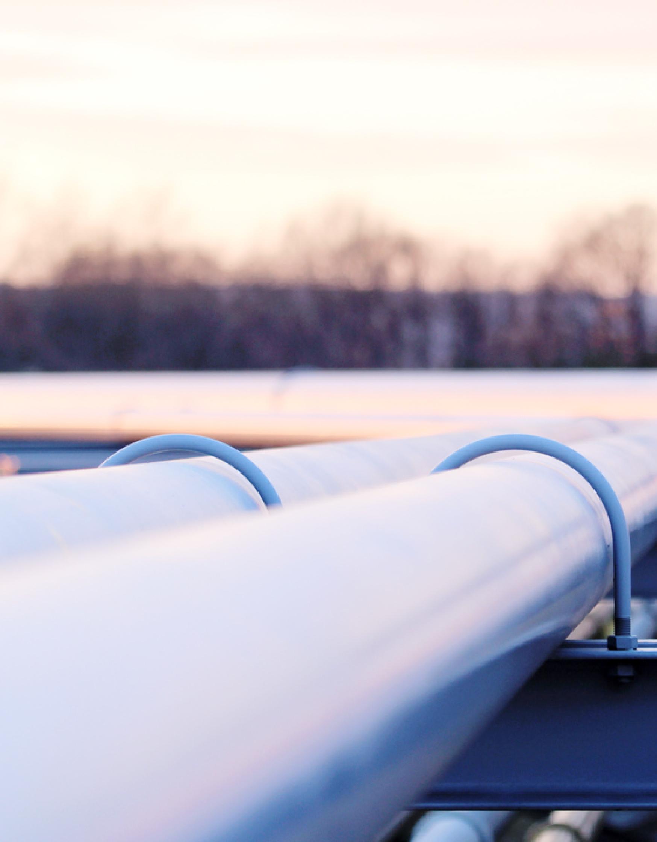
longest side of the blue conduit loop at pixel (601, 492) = 0.23m.
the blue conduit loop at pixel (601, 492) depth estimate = 1.60m.
